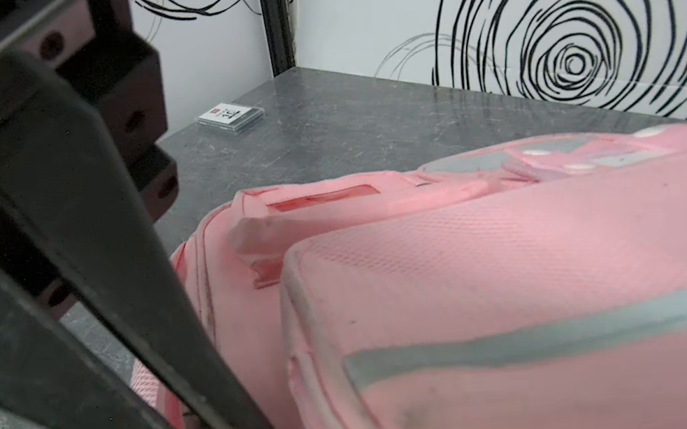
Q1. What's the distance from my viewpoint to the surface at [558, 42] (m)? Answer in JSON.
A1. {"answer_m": 0.586}

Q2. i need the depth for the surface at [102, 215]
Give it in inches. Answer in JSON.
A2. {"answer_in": 2.8}

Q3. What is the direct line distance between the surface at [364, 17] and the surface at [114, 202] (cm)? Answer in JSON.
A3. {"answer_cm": 71.1}

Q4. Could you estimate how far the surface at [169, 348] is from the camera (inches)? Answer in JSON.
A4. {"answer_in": 2.8}

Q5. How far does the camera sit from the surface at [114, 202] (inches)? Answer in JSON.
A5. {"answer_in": 2.8}

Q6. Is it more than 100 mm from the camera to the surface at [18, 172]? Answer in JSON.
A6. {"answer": false}

